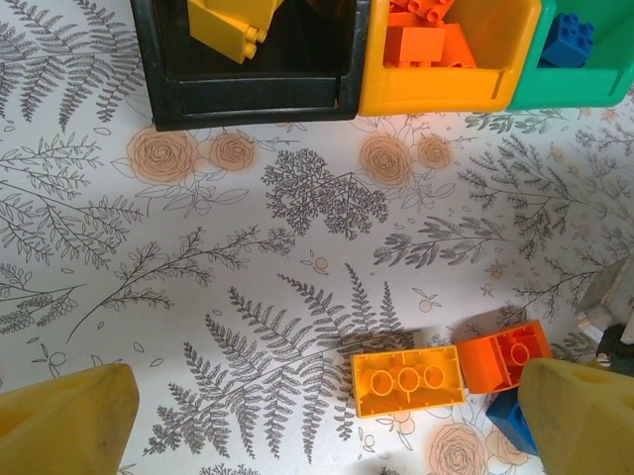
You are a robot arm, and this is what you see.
how far away is the surface at <159, 128> from the camera in this shot
Tell me briefly.
Roughly 8.2 in.
the black bin at <258, 100> or the surface at <534, 385> nearer to camera
Tell me briefly.
The surface at <534, 385> is nearer the lens.
Estimate the depth separation of the green bin at <575, 90> relative to the yellow-orange bin at <436, 90>. Tell me briefly.
It's 1.7 in deeper.
